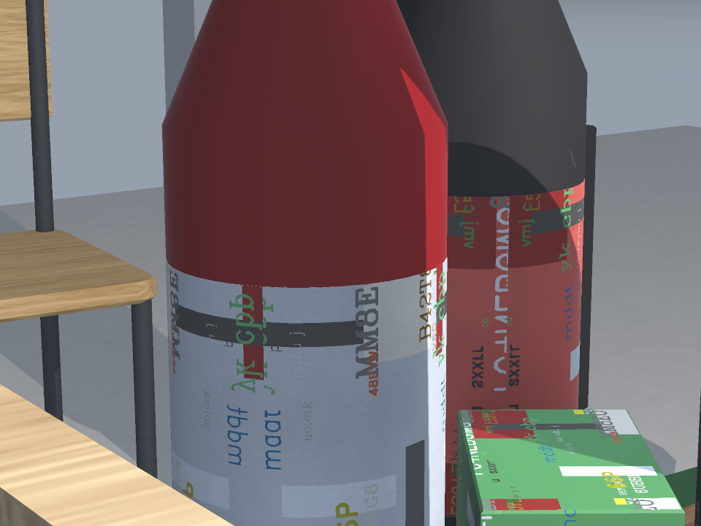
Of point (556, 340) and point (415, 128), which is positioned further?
point (556, 340)

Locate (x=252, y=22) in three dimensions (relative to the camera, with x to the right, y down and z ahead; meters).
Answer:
(-0.024, -0.060, 0.394)

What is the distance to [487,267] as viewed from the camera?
516 millimetres

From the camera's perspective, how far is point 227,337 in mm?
402

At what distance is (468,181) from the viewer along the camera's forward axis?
51.0 centimetres

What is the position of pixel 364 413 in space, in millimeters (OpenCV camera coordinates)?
(3, 38, 404)

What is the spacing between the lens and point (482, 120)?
0.505 m

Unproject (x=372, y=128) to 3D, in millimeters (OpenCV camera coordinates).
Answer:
(5, -33, 391)

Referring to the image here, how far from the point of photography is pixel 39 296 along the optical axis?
2062 millimetres

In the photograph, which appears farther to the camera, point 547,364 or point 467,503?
point 547,364

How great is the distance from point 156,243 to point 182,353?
4.178 m

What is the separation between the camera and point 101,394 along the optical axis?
316.4 centimetres

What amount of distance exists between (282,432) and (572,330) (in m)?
0.167

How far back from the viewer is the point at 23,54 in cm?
239.6

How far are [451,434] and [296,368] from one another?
0.468 feet

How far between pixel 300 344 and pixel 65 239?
6.729ft

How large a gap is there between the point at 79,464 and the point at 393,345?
0.175 meters

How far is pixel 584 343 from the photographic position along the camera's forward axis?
3027mm

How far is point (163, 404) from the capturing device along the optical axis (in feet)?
10.180

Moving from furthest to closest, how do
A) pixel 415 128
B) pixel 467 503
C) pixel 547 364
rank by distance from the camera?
pixel 547 364, pixel 467 503, pixel 415 128

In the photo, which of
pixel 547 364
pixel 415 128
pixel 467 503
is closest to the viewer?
pixel 415 128

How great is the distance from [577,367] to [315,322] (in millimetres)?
178
